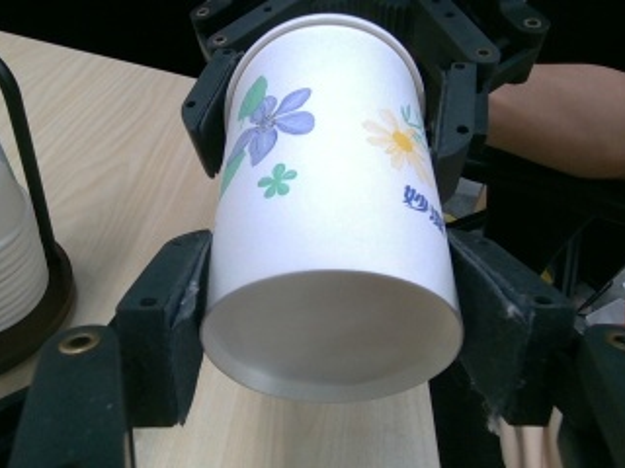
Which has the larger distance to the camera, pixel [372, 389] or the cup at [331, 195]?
pixel [372, 389]
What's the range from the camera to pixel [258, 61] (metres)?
~0.101 metres
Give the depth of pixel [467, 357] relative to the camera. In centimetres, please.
~8.6 centimetres
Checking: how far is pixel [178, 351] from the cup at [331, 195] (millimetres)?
~37 millimetres
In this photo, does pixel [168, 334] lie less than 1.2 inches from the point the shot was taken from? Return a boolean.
false
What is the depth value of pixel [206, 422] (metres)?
~0.204 metres
